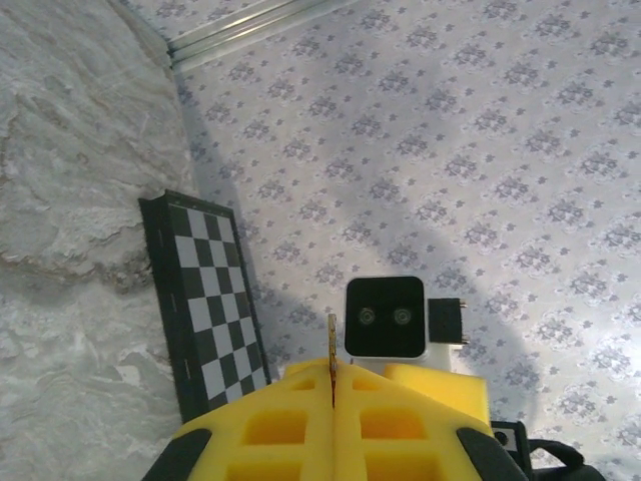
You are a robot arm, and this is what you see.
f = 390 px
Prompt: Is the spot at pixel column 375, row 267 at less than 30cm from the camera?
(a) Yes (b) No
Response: b

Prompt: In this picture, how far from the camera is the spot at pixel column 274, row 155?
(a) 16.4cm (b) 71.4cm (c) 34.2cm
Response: b

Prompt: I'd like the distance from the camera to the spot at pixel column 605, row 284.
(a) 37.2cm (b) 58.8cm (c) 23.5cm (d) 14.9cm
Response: b

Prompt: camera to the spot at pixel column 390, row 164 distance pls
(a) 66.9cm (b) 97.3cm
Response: a

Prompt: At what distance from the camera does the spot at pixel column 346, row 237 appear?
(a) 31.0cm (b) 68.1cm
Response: b

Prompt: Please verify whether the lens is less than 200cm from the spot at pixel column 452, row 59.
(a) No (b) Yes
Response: b

